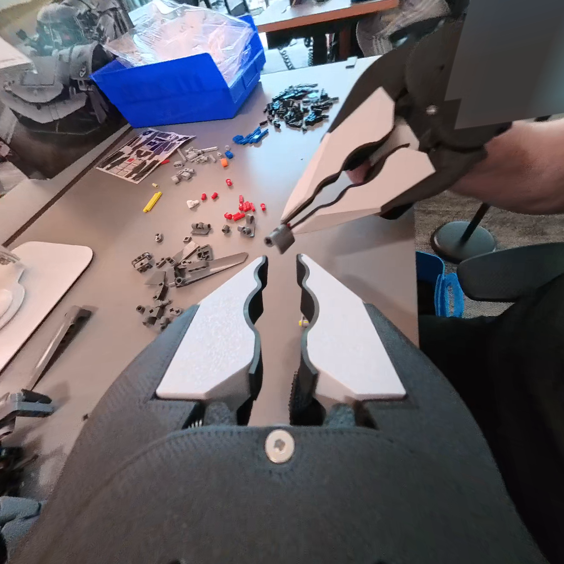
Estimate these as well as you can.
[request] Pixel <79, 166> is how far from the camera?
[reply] I'd say 49 cm.
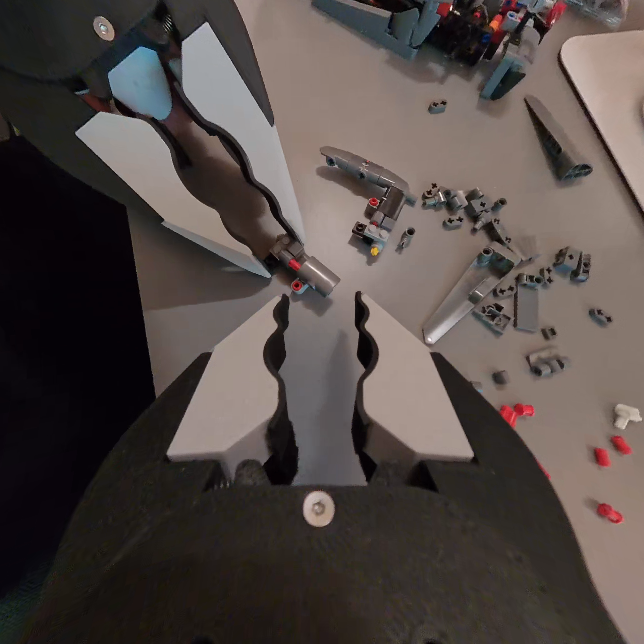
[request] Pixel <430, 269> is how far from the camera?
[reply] I'd say 19 cm.
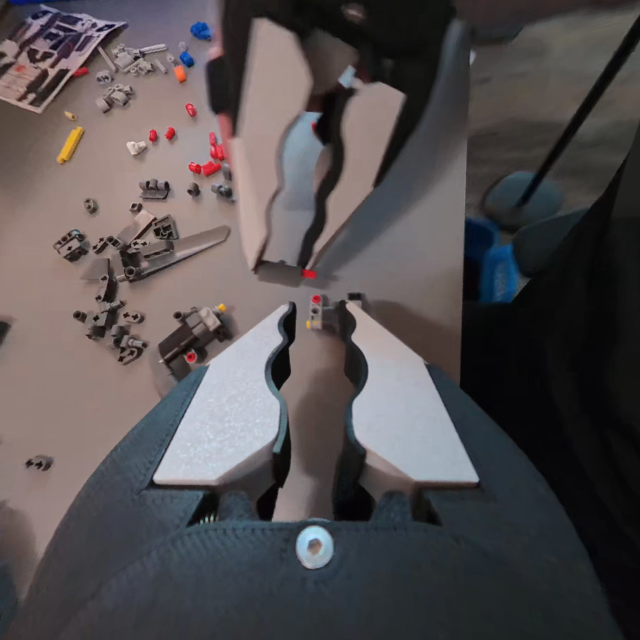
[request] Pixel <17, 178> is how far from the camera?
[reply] I'd say 29 cm.
